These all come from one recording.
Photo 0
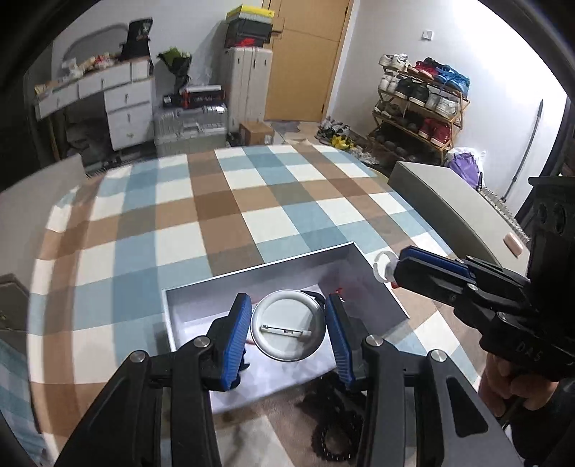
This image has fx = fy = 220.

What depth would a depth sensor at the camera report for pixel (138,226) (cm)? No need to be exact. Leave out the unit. 26
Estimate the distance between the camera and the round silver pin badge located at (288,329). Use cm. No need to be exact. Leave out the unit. 11
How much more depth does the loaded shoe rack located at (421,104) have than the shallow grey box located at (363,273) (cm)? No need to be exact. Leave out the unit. 80
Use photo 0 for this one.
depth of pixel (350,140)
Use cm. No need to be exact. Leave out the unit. 153
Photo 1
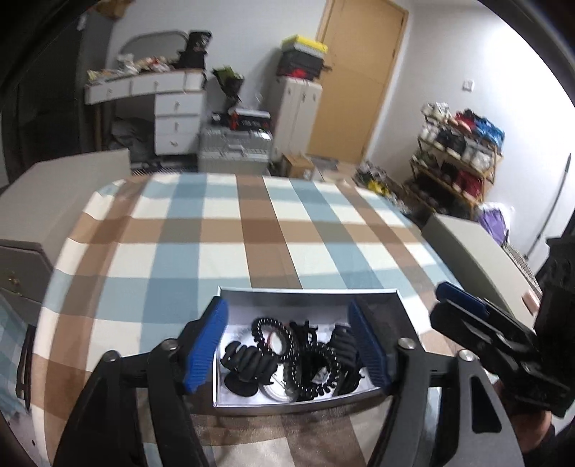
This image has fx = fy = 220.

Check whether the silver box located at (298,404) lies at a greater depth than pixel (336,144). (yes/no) no
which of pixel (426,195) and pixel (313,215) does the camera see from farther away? pixel (426,195)
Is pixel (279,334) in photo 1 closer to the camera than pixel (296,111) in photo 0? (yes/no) yes
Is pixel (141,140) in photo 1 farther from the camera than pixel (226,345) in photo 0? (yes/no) yes
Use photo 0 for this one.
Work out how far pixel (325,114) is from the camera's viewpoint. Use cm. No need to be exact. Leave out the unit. 214
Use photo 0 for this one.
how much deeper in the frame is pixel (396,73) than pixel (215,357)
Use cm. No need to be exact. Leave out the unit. 101
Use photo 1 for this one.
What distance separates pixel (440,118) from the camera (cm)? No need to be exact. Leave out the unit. 109
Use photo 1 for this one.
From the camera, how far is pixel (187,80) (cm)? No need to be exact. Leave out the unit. 104
